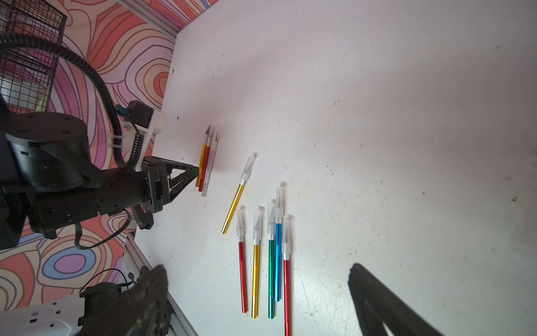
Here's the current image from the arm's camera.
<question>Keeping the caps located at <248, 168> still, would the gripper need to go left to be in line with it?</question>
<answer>Yes.</answer>
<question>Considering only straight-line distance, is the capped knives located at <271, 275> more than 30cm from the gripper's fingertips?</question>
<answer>No.</answer>
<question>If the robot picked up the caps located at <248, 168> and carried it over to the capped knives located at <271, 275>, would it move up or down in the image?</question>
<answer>down</answer>
